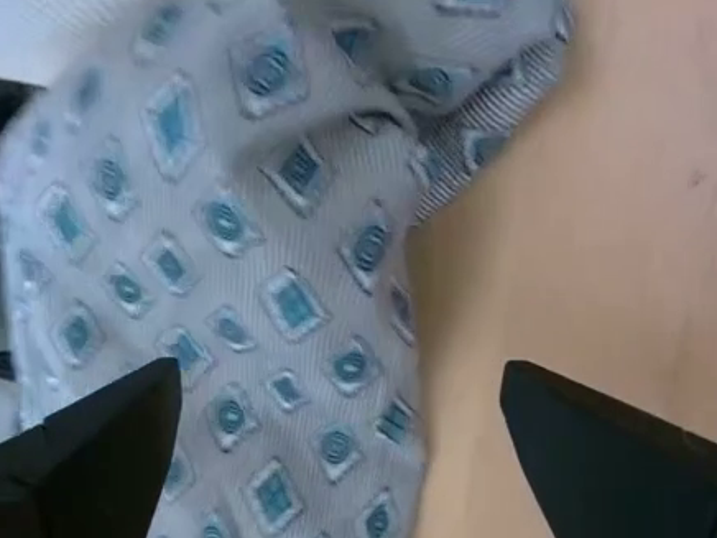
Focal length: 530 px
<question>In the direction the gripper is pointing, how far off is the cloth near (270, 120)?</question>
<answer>Close to 0.047 m.</answer>
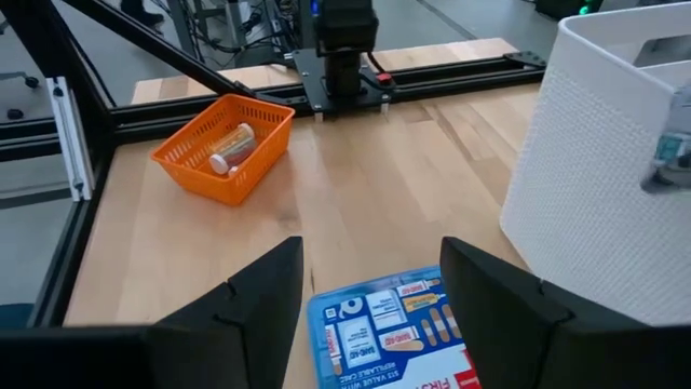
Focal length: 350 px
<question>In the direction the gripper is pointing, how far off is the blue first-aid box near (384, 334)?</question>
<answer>Close to 0.122 m.</answer>
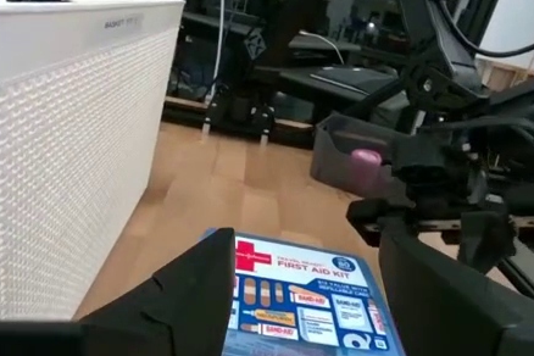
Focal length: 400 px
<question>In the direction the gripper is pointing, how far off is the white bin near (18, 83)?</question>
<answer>Close to 0.045 m.</answer>
